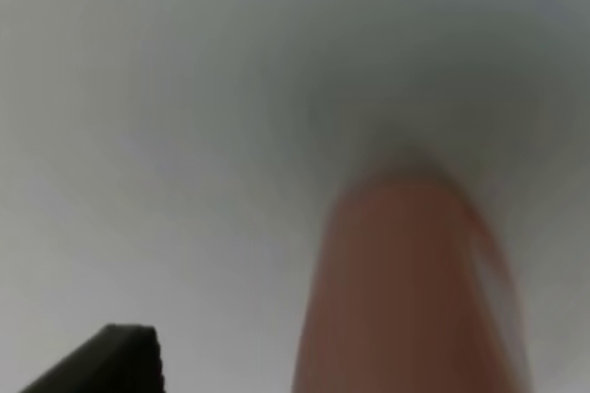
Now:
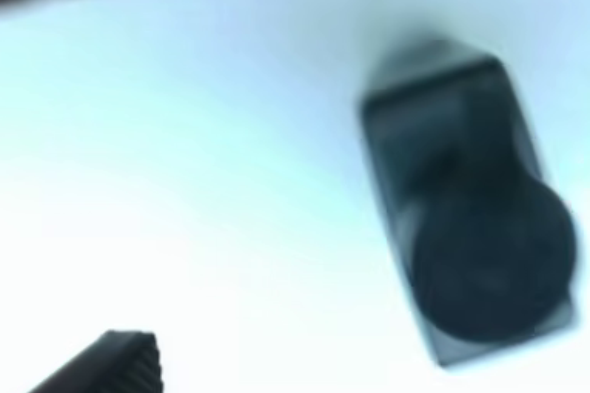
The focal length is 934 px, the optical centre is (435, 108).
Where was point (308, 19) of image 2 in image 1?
out of view
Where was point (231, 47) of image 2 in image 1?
out of view
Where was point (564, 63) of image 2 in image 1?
out of view
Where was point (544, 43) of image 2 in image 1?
out of view
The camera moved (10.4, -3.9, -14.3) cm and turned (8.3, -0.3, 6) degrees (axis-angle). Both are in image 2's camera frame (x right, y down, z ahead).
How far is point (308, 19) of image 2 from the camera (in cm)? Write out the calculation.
In image 1: out of view, so can't triangulate
Estimated depth ≈ 29.8 cm
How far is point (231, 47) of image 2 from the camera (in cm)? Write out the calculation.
In image 1: out of view, so can't triangulate
Estimated depth ≈ 29.7 cm
